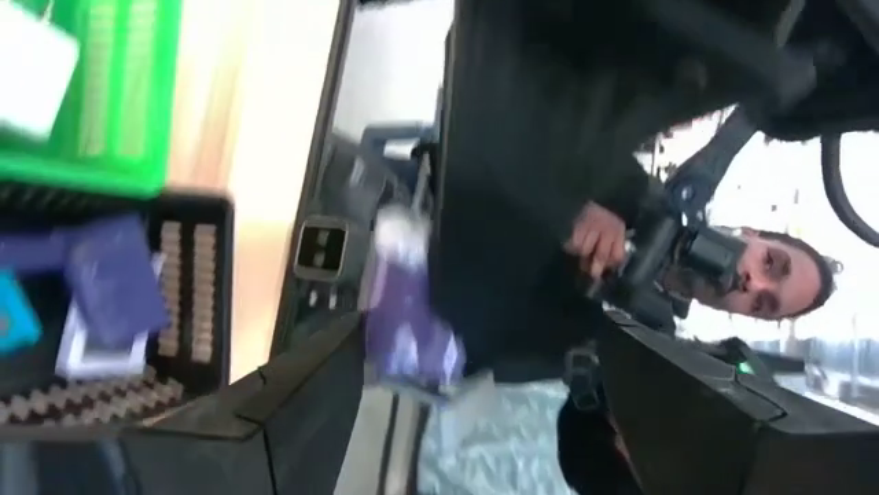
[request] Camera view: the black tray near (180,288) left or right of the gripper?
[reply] left
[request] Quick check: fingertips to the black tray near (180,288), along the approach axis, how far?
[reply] about 5 in
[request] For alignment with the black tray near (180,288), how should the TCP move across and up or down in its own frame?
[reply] left: 6 in / down: 2 in
